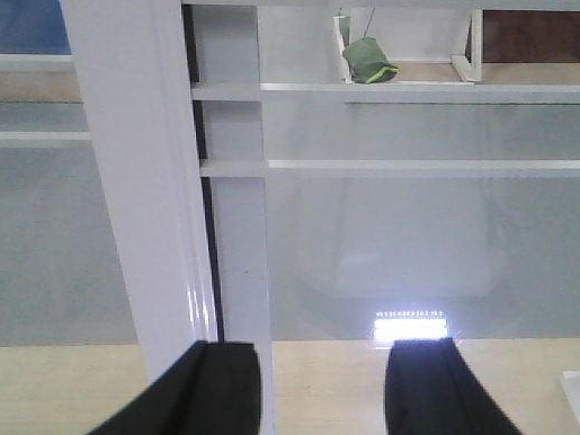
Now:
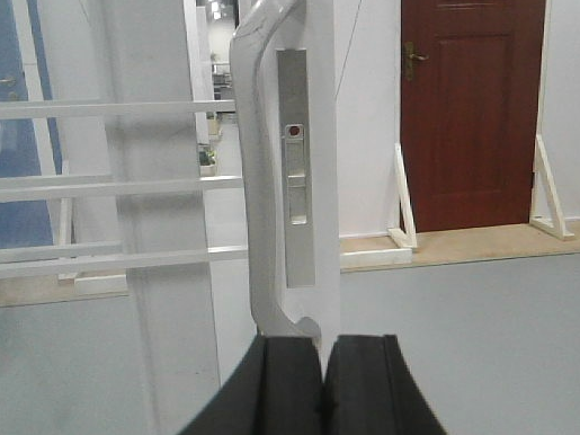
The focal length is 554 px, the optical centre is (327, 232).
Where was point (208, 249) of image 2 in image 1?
[263, 161]
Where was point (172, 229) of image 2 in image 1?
[224, 137]
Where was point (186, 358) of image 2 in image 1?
[235, 267]
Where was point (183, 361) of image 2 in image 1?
[231, 269]
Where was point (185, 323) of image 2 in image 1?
[235, 234]
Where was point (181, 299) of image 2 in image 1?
[232, 210]
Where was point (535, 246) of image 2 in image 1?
out of view
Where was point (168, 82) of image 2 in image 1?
out of view
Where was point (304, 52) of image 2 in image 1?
out of view
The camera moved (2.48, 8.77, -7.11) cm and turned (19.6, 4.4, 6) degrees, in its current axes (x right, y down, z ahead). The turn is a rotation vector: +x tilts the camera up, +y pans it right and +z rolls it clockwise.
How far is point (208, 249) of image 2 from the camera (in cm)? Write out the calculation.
In image 1: (263, 161)
Lens distortion: small
Corrected for the turn = (263, 161) rotated by (-19.6, -4.4, -6) degrees = (220, 363)
Disparity in y = 363 - 249 = 114 px
Pixels from centre = 363 - 232 = 131 px
Depth = (focal length × move down - pixels from centre × move ahead) / disparity = (554 × 8.77 - 131 × (-7.11)) / 114 = (4858.58 - (-931.41)) / 114 = 5789.99 / 114 = 50.8 cm
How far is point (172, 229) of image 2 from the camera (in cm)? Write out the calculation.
In image 1: (224, 137)
Lens distortion: small
Corrected for the turn = (224, 137) rotated by (-19.6, -4.4, -6) degrees = (179, 342)
Disparity in y = 342 - 229 = 113 px
Pixels from centre = 342 - 232 = 110 px
Depth = (focal length × move down - pixels from centre × move ahead) / disparity = (554 × 8.77 - 110 × (-7.11)) / 113 = (4858.58 - (-782.1)) / 113 = 5640.68 / 113 = 49.9 cm
